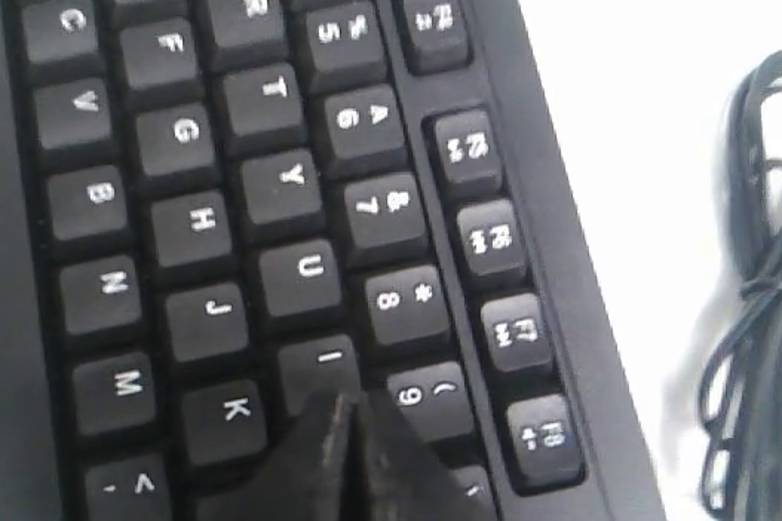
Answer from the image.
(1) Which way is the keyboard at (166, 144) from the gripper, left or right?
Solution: left
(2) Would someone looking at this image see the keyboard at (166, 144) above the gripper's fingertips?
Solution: yes
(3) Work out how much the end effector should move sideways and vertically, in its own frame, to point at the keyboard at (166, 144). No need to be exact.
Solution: left 4 centimetres, then up 5 centimetres
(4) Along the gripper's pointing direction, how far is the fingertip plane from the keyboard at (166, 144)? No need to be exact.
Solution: around 5 centimetres
